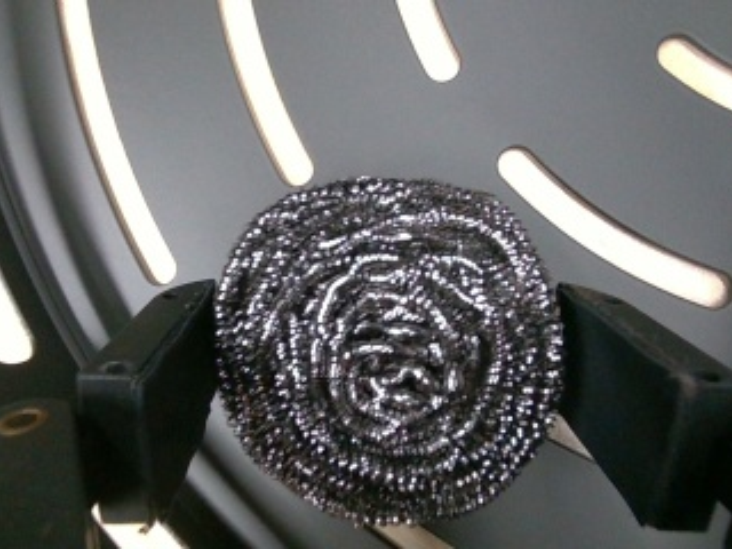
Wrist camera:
> How far into the scene is point [184, 207], counting from the camera in mm? Just the number.
118
> Which is closer: point [332, 497], point [197, 239]?
point [332, 497]
> Let me know the depth of point [46, 378]. Measure in mm. Just the number.
104
> Relative to the camera, is point [520, 241] nearer than point [174, 229]?
yep
> Point [543, 307]: less than 30 mm from camera?
nope
> Straight-line distance, point [174, 229] to point [332, 497] in mm? Just the number.
76
